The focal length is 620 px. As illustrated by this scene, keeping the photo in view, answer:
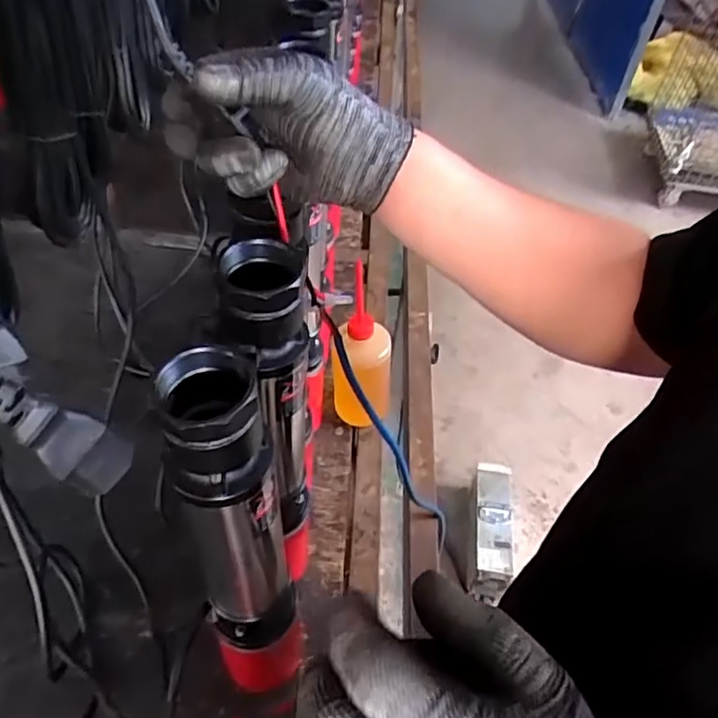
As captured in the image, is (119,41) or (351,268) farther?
(351,268)

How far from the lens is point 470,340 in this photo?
2017 mm

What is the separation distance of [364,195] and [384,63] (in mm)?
1479

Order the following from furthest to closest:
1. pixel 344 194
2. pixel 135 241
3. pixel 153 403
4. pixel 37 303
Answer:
pixel 135 241 > pixel 37 303 > pixel 344 194 > pixel 153 403

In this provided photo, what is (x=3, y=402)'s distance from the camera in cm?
19.6

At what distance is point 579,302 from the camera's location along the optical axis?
0.472 m

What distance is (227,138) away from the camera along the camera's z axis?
15.49 inches

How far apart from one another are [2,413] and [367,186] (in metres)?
0.282

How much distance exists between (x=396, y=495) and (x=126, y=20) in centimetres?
136.4

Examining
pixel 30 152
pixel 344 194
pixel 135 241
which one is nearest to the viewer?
pixel 344 194

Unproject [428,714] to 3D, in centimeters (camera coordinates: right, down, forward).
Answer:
(2.2, 11.1, 19.2)

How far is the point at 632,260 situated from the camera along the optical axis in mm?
469

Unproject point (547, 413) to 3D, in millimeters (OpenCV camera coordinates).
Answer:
(581, 167, 1902)

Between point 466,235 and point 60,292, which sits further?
point 60,292

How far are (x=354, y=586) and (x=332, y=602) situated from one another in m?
0.044

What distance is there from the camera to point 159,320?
3.117 feet

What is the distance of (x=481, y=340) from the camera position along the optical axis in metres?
2.020

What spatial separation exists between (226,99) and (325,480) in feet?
1.732

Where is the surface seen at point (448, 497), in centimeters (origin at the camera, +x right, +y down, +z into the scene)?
(23.5, 36.5, 161.8)

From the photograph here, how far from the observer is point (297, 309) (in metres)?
0.395

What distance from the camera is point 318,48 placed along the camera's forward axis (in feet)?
2.281

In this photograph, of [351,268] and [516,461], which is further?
[516,461]

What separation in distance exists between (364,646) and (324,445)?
611 mm
